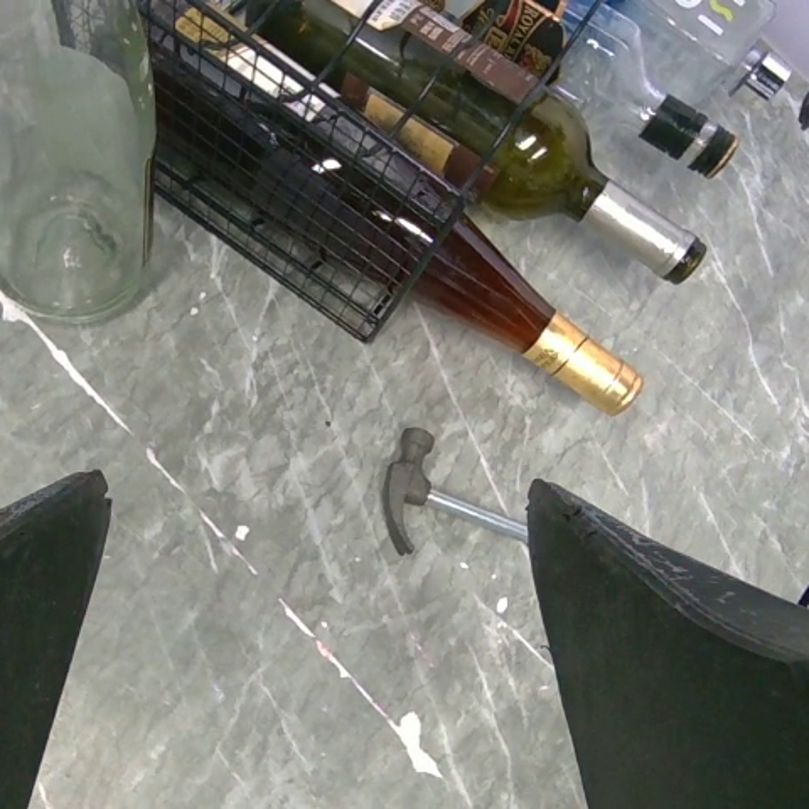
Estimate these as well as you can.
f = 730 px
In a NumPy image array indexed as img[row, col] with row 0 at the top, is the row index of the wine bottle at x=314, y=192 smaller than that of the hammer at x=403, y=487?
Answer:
yes
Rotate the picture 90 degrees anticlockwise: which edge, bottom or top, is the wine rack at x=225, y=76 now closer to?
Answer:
bottom
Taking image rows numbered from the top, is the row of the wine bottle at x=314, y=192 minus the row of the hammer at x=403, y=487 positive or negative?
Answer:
negative
